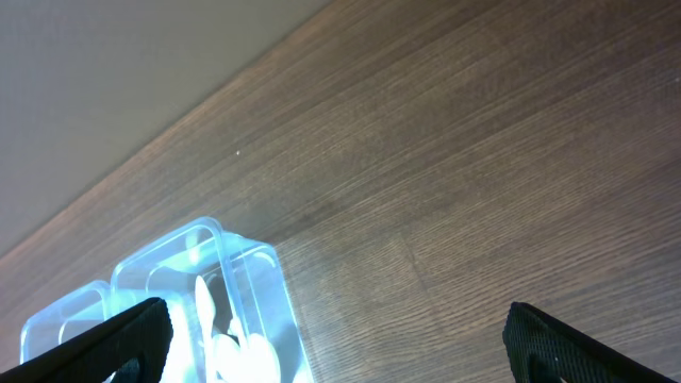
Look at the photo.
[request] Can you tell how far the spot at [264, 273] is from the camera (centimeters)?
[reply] Maybe 36.5 centimeters.
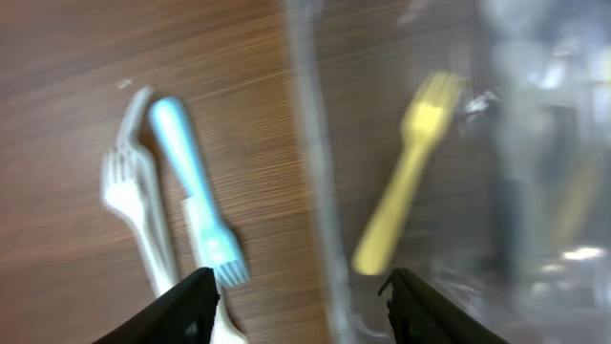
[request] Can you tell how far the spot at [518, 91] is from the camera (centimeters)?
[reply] Maybe 23.5 centimeters.
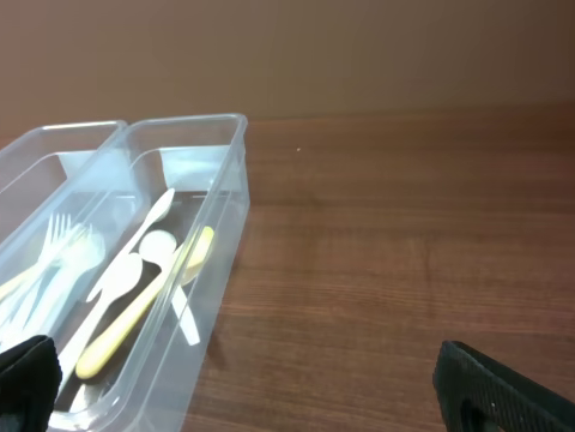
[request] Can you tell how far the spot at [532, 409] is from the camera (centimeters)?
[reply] Maybe 6.9 centimeters.
